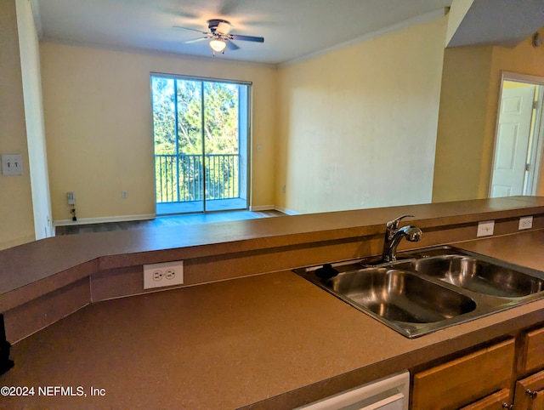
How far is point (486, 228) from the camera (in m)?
2.04
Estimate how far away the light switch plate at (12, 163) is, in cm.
234.4
